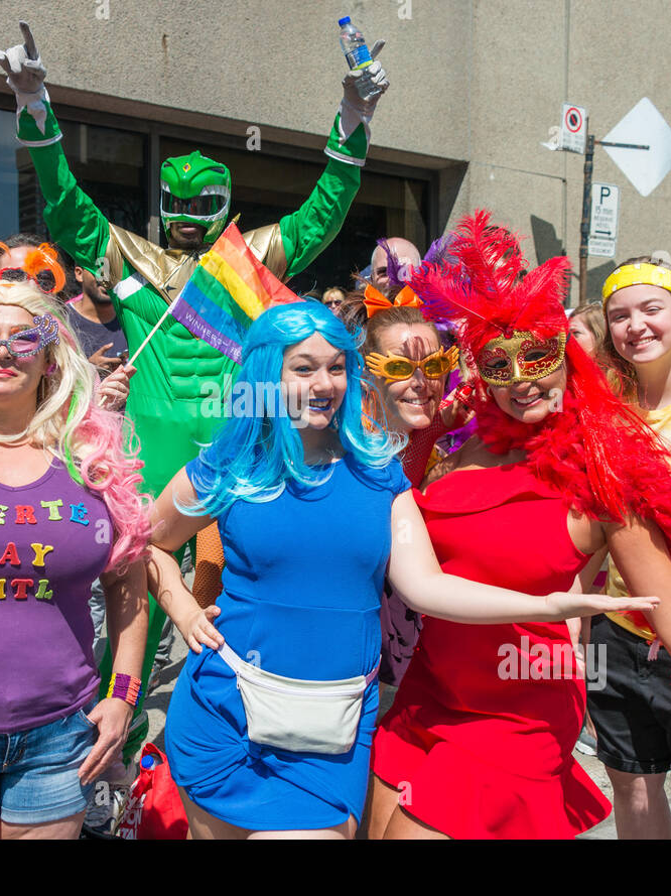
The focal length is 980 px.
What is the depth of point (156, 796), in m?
2.87
